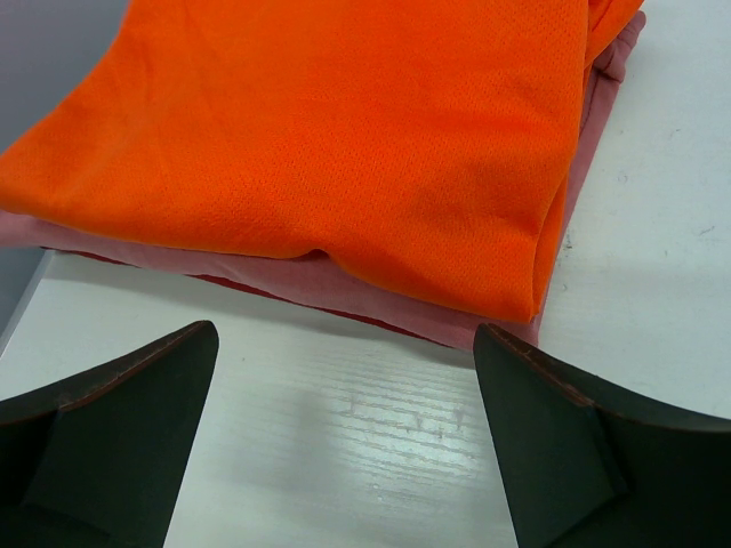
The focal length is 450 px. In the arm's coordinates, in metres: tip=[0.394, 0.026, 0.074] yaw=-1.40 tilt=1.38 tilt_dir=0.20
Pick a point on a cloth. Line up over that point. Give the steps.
Cloth: at (396, 137)
Where the gripper would land: (370, 381)
Error right in the picture ≈ 0.023 m
Error up in the picture ≈ 0.055 m
Picture right, in the arm's axes = (cos(yaw), sin(yaw)) = (cos(-1.40), sin(-1.40)) = (0.170, -0.985)
Picture up, in the arm's axes = (-sin(yaw), cos(yaw)) = (0.985, 0.170)
Move = error right * picture right + error up * picture up = 0.023 * (0.170, -0.985) + 0.055 * (0.985, 0.170) = (0.058, -0.013) m
Target = tip + move = (0.394, 0.026) + (0.058, -0.013) = (0.452, 0.013) m
Distance to move = sqrt(0.058^2 + (-0.013)^2) = 0.059 m
Lined up to begin with (within 0.02 m)? 0.059 >= 0.02, so no
